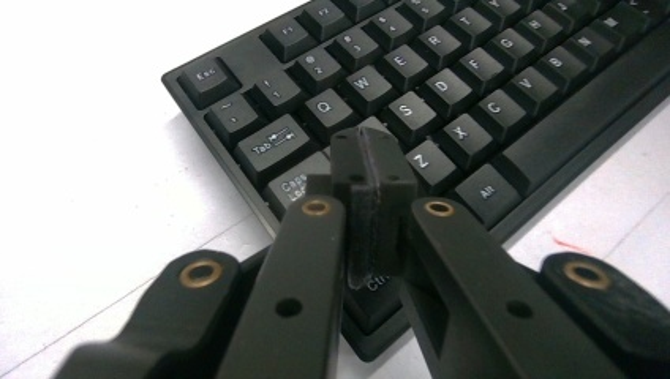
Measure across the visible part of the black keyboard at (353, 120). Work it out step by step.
Real size: about 17.0 cm
Edge pixels: (190, 120), (637, 120)
Size in pixels = 637 - 190 = 447 px
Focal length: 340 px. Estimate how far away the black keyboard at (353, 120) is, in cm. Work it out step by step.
Depth = focal length * real size / size in pixels = 340 * 17.0 / 447 = 12.9 cm
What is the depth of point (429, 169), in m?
0.115
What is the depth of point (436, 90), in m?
0.128
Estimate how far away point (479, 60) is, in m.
0.135
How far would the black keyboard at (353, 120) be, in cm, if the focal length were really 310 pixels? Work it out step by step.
Depth = focal length * real size / size in pixels = 310 * 17.0 / 447 = 11.8 cm
